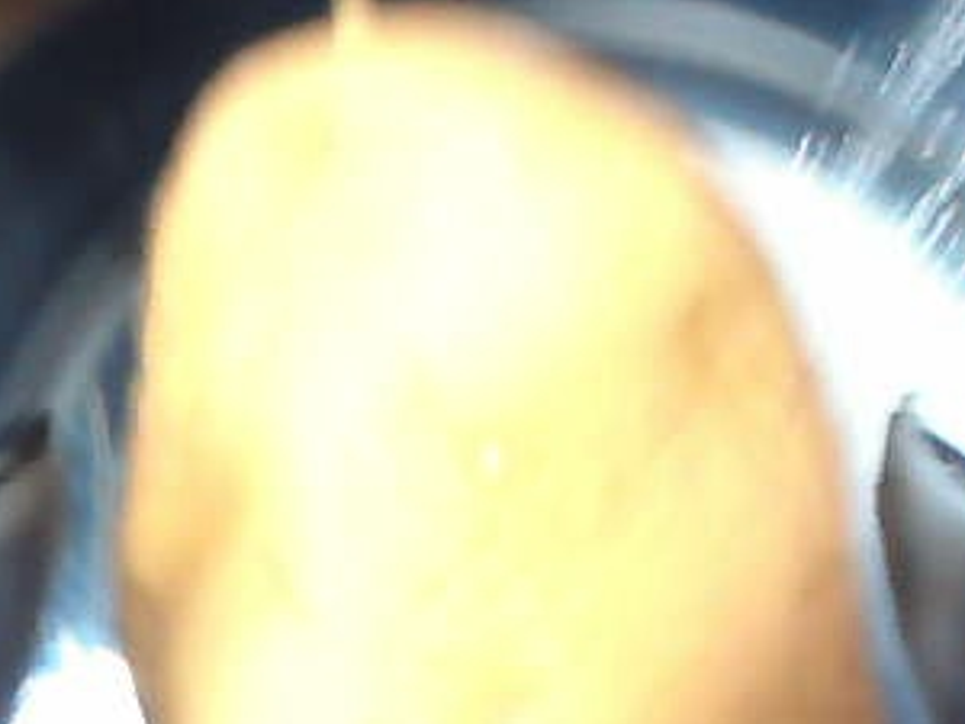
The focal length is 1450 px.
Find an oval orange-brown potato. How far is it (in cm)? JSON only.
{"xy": [487, 532], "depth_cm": 10.1}
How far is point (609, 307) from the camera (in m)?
0.109
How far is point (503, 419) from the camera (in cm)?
10.4
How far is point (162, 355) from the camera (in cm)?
11.7
